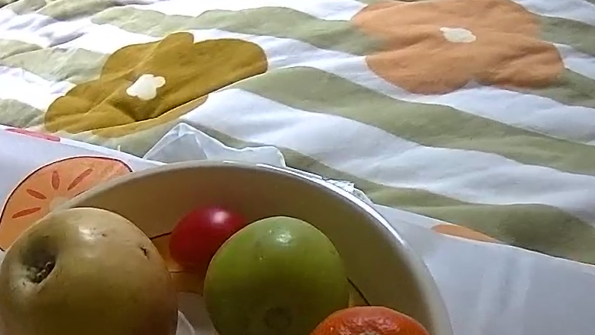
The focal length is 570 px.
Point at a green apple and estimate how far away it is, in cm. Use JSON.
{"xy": [278, 285], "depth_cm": 18.9}
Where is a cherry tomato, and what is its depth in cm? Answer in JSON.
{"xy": [206, 228], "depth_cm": 23.3}
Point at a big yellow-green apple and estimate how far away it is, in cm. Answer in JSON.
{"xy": [88, 301], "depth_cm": 16.9}
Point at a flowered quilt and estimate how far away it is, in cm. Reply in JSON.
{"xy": [434, 7], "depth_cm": 76.8}
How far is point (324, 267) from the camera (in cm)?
19.3
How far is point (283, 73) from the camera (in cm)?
65.2
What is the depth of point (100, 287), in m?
0.172
